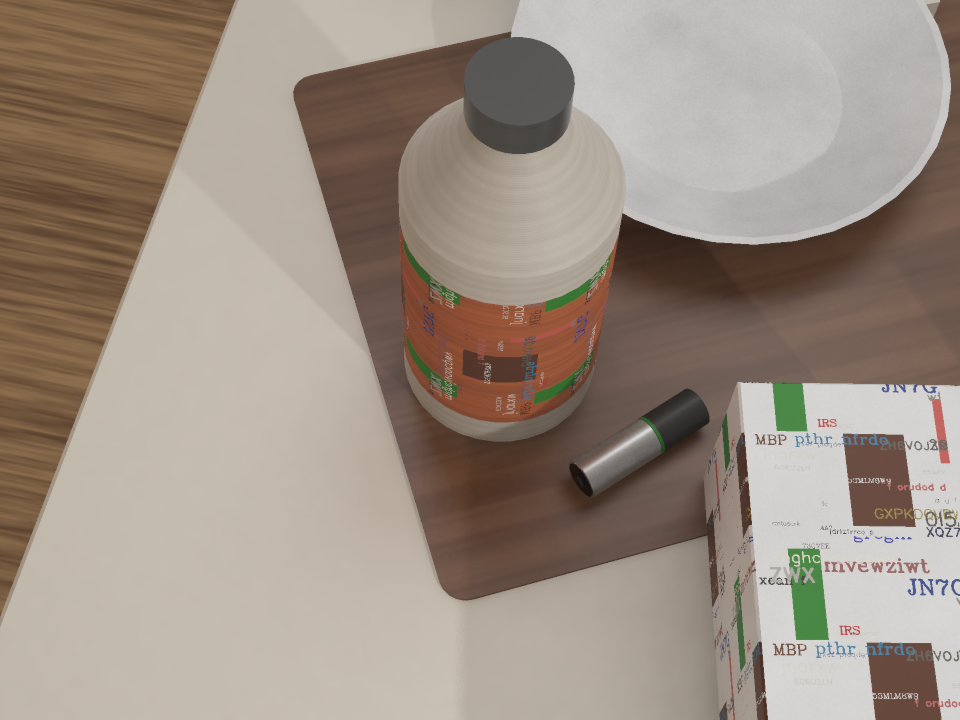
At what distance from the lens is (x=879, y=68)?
0.623m

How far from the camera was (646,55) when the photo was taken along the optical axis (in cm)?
63.3

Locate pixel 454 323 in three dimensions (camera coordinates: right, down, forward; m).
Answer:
(-0.008, -0.011, 0.492)

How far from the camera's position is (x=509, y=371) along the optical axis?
51.1cm

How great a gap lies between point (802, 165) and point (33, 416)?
819 millimetres

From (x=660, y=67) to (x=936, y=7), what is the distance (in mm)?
116

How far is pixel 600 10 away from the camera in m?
0.636

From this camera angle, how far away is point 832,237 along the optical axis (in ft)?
1.965

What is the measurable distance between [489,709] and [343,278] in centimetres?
16.8

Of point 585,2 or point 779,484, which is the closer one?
point 779,484

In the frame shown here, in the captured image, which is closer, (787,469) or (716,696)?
(787,469)

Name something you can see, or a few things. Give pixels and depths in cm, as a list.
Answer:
- battery [639,442]: 54.1 cm

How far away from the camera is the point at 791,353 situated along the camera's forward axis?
57.5cm

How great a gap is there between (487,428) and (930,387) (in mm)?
147

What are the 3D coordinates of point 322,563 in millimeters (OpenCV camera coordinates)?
(-52, 67, 534)

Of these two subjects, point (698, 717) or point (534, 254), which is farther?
point (698, 717)

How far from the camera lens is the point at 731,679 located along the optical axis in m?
0.491

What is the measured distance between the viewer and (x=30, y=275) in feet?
4.360
